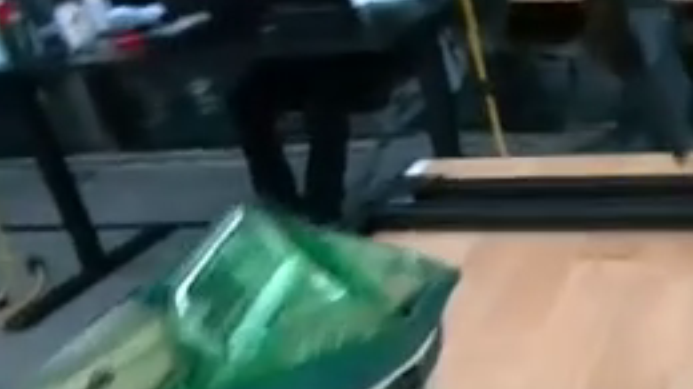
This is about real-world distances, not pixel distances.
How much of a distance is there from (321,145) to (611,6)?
2.37 meters

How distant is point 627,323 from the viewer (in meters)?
0.54

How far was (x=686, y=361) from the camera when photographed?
1.577 ft

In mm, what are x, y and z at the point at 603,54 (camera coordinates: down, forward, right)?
(-59, 356, 107)

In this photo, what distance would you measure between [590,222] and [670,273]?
0.11 meters

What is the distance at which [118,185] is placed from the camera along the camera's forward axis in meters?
4.13

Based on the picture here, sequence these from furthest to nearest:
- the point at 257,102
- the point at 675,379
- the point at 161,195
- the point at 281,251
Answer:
the point at 161,195 → the point at 257,102 → the point at 675,379 → the point at 281,251

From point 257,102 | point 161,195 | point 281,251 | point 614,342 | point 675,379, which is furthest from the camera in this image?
point 161,195

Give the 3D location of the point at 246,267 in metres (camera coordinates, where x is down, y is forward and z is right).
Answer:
(0.030, 0.360, -0.038)

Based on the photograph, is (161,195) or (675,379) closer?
(675,379)

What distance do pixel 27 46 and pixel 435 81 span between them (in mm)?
1088

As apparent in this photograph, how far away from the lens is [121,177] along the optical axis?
13.962 feet

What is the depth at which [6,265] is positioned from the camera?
11.388 ft

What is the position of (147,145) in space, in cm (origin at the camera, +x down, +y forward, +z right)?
(-21.2, 441.1, -88.8)

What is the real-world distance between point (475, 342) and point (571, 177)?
0.24 metres

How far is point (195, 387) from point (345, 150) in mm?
2436

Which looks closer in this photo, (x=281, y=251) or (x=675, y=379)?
(x=281, y=251)

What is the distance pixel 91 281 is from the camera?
10.297ft

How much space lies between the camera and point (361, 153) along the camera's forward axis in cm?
330.7

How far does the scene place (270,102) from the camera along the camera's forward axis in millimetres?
2771

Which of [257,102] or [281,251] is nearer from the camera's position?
[281,251]

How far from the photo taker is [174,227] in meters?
3.47

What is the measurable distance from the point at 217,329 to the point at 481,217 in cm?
42.6
